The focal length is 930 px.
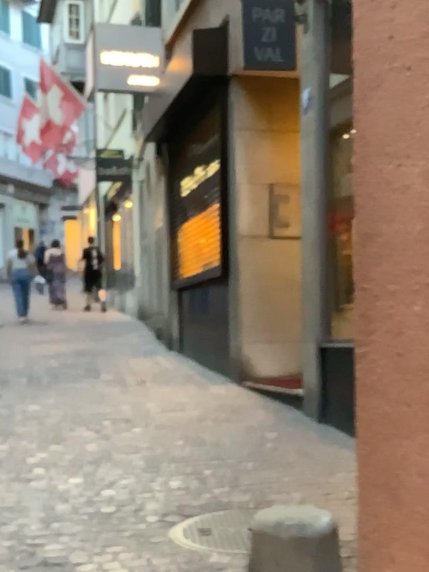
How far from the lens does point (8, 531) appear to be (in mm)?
4105

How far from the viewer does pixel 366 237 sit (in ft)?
8.40

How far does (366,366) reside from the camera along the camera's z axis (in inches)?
97.3

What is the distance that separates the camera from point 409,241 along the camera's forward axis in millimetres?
2385

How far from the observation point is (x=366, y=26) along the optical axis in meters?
2.56

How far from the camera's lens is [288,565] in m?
2.68

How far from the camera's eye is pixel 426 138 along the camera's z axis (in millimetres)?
2334

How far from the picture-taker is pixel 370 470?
2461 millimetres

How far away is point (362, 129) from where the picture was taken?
2.61 meters
